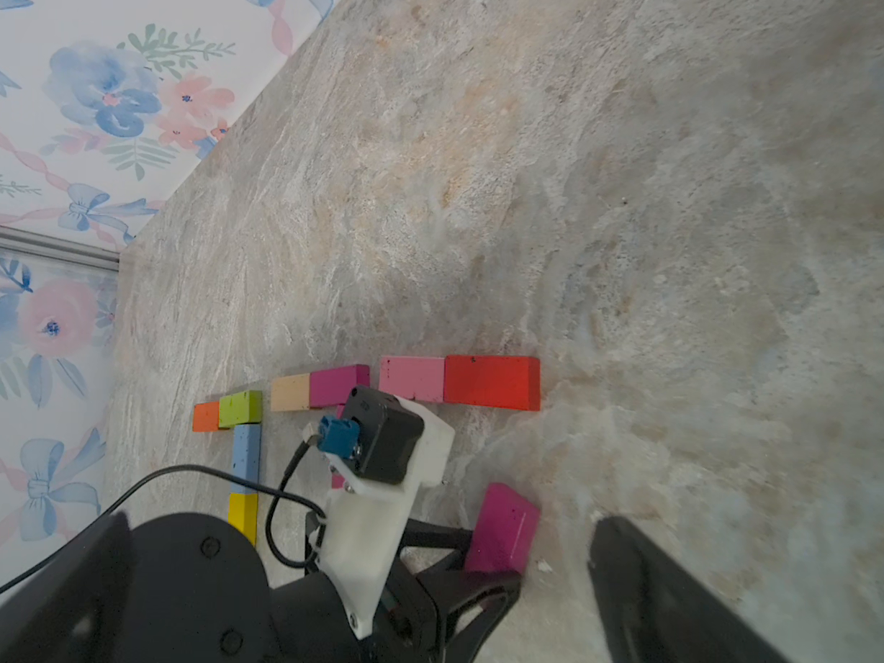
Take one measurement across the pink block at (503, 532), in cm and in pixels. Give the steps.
Actual size ~ 3.2 cm
Edge pixels: (476, 524), (532, 541)
Apparent size = sqrt((532 - 476)**2 + (541 - 524)**2) = 59 px
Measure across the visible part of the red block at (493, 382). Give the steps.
Actual size ~ 6.4 cm
Edge pixels: (444, 382), (540, 383)
Apparent size = sqrt((540 - 444)**2 + (383 - 382)**2) = 96 px
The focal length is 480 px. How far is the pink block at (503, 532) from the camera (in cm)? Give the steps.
Distance from the camera = focal length * actual size / apparent size = 480 * 3.2 / 59 = 26.0 cm
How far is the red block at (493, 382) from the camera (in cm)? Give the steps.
Distance from the camera = focal length * actual size / apparent size = 480 * 6.4 / 96 = 32.0 cm
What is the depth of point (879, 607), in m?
0.187
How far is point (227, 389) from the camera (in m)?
0.560
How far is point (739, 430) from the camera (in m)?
0.227
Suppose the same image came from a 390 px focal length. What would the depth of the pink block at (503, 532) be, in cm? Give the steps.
Distance from the camera = focal length * actual size / apparent size = 390 * 3.2 / 59 = 21.2 cm
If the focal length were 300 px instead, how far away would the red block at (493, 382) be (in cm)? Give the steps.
Distance from the camera = focal length * actual size / apparent size = 300 * 6.4 / 96 = 20.0 cm
